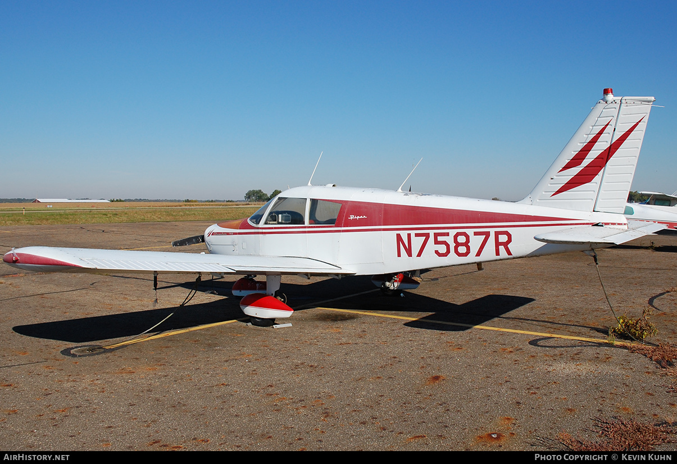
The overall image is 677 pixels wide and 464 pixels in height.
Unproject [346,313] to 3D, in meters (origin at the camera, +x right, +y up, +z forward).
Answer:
(0.16, -1.63, 9.30)

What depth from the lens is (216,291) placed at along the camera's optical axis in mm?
11867

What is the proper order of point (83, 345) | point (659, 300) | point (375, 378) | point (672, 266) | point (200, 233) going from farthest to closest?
point (200, 233) → point (672, 266) → point (659, 300) → point (83, 345) → point (375, 378)

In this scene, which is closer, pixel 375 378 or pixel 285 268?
pixel 375 378

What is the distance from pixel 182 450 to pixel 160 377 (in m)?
1.96

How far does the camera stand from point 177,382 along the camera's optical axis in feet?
18.3

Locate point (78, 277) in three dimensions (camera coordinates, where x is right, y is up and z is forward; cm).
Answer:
(-759, -132, 1359)

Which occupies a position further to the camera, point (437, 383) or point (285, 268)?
point (285, 268)

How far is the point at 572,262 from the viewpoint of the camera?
1675cm

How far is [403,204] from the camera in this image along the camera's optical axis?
8.45 m

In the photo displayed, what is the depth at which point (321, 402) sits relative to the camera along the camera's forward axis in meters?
4.98

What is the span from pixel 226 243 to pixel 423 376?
5.80 meters

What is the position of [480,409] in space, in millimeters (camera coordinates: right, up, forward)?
(1447, -1811, 4754)

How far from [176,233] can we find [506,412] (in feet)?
87.4

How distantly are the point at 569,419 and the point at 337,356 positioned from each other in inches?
119

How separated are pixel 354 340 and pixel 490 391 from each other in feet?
8.48

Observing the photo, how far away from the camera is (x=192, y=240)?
36.9 feet

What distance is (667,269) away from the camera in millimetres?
14297

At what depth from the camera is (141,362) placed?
630 centimetres

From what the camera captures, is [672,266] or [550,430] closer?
[550,430]

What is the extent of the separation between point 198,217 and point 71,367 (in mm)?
45801

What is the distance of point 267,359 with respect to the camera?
642cm

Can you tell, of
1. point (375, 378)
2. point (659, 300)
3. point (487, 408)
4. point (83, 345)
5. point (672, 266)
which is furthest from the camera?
point (672, 266)
